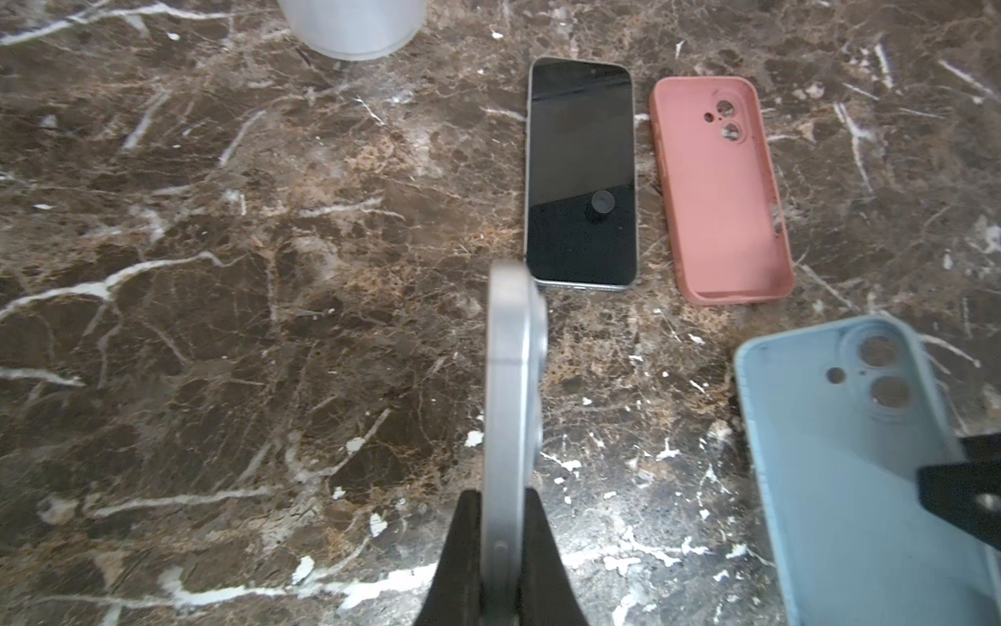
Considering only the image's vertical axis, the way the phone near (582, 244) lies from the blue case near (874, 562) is up.
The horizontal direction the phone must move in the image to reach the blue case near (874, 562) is right.
